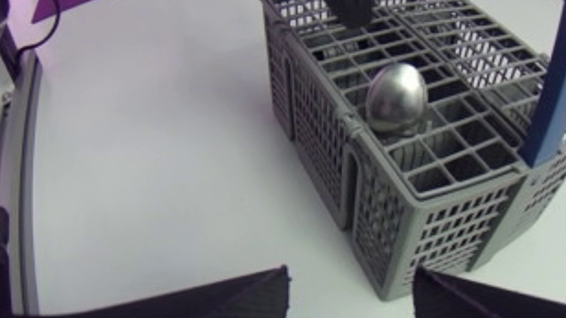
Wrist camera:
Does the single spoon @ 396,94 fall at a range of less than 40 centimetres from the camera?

Yes

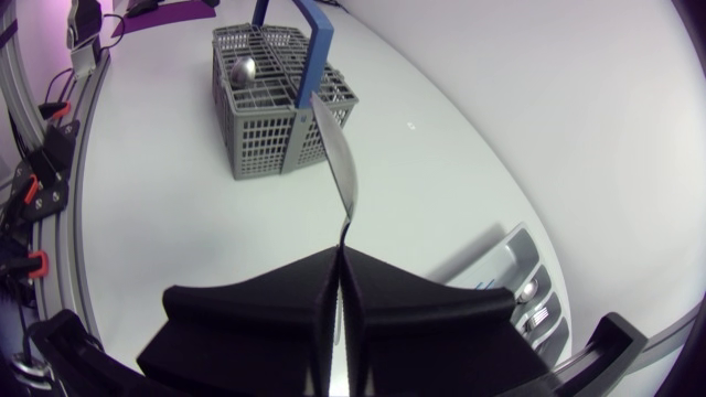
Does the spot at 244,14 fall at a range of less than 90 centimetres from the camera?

Yes

